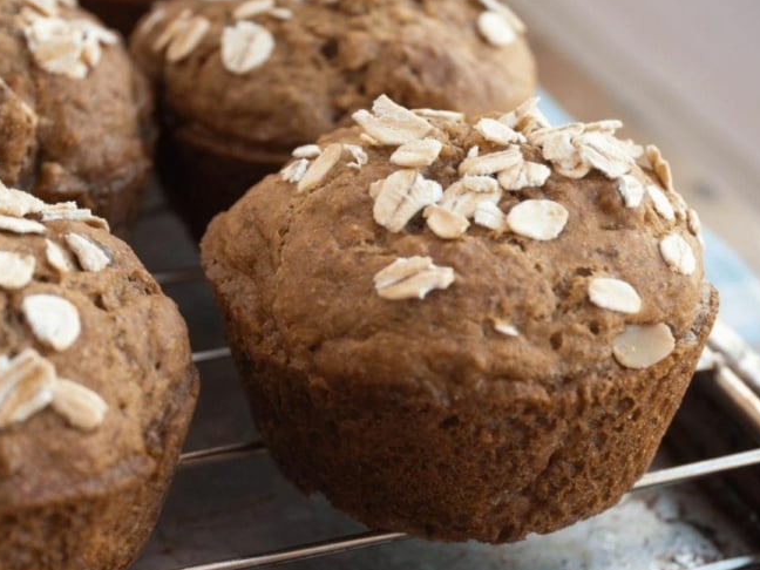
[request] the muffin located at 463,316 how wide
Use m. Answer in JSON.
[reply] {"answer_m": 0.070}
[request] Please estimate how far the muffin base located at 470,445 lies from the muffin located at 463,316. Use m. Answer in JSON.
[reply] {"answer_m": 0.019}
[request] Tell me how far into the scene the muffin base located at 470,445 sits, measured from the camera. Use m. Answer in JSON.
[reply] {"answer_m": 0.270}
